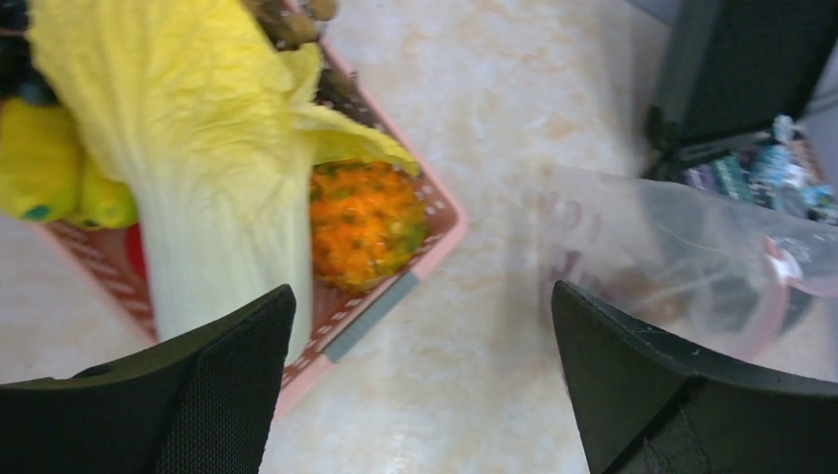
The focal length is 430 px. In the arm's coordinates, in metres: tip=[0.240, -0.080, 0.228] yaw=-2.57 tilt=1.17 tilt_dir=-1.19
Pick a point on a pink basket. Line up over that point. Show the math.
Pink basket: pixel (330, 343)
Where the gripper would land: (318, 324)
Error right in the image ≈ -0.003 m
Error up in the image ≈ -0.015 m
Image right, in the arm's axes = (cos(yaw), sin(yaw)) = (cos(-2.57), sin(-2.57)) = (-0.841, -0.541)
Image up, in the arm's axes = (-sin(yaw), cos(yaw)) = (0.541, -0.841)
Move = error right * image right + error up * image up = -0.003 * (-0.841, -0.541) + (-0.015) * (0.541, -0.841) = (-0.006, 0.014) m
New position = tip + move = (0.240, -0.080) + (-0.006, 0.014) = (0.234, -0.066) m
Length of the move = sqrt((-0.006)^2 + 0.014^2) = 0.015 m
Lined up already (within 0.02 m)? 0.015 < 0.02, so yes
